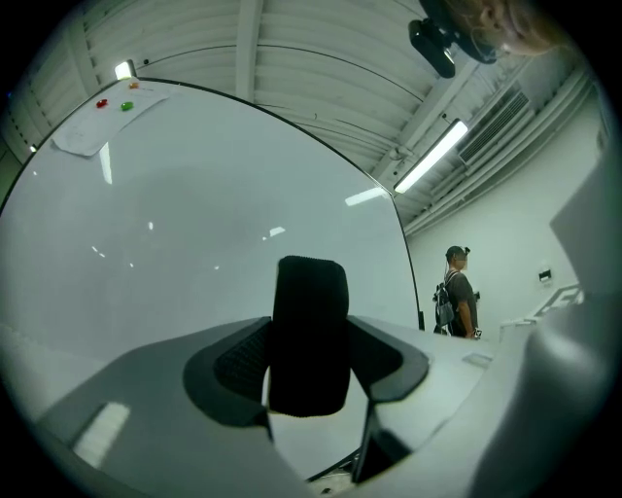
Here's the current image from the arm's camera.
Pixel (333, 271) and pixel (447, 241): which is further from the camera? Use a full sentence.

Ranking pixel (333, 271) and pixel (447, 241) by depth, the farther comes out as pixel (447, 241).

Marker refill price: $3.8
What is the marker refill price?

$3.8

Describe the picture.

A gripper holds a black block in front of a large whiteboard with paper pinned by colored magnets, while a person in a cap and backpack stands in the background at right.

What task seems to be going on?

wiping a whiteboard

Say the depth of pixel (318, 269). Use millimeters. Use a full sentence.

Looking through the camera, pixel (318, 269) is about 98mm away.

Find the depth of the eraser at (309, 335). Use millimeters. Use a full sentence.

The eraser at (309, 335) appears at a camera distance of 81mm.

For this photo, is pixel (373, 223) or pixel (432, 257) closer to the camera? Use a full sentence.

Comparing how far pixel (373, 223) and pixel (432, 257) are from the camera, the nearer is pixel (373, 223).

